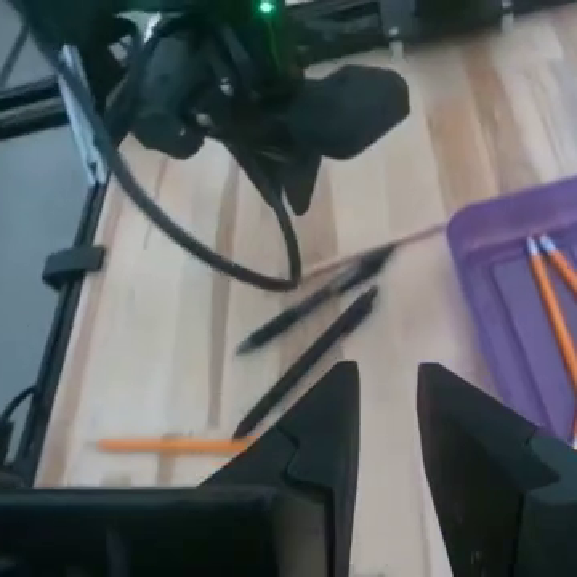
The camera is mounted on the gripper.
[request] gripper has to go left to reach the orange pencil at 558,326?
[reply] no
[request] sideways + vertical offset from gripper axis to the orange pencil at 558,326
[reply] You'd move 13.1cm right and 8.3cm down.
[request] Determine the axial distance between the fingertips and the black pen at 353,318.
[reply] 24.8cm in the pointing direction.
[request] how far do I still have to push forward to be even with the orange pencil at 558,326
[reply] That'd be 21.0cm.
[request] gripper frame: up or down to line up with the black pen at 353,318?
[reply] Move down.
